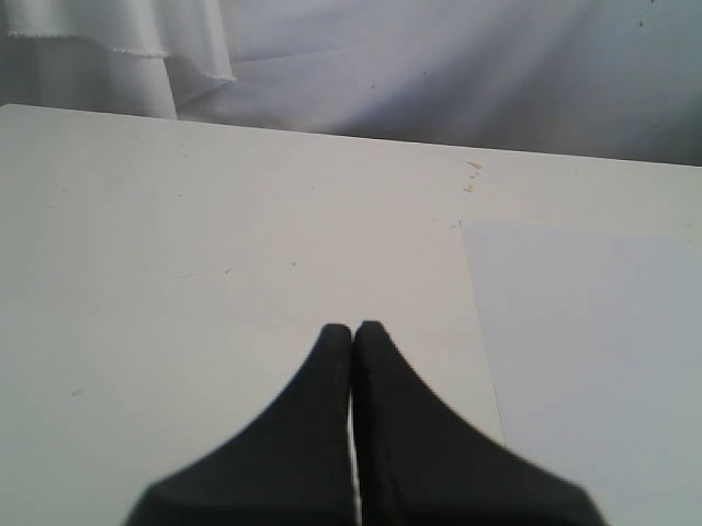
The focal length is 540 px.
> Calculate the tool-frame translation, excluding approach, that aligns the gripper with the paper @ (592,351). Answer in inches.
7.0 to the right / 5.8 down
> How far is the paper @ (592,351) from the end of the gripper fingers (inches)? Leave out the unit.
13.4
